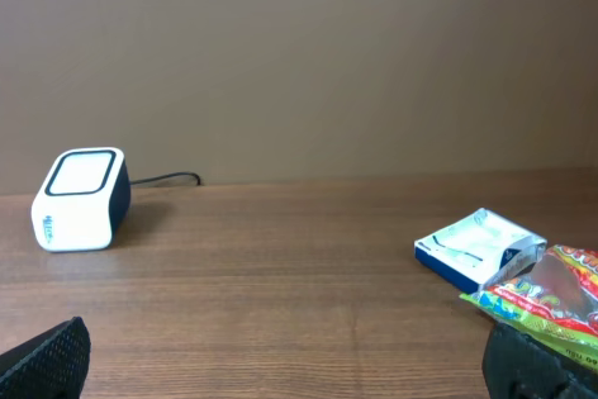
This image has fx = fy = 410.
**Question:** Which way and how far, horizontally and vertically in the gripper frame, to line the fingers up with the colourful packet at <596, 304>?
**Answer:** Move the gripper 261 mm to the right and 159 mm down.

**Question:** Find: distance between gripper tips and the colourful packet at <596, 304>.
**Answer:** 367 mm from the fingertips.

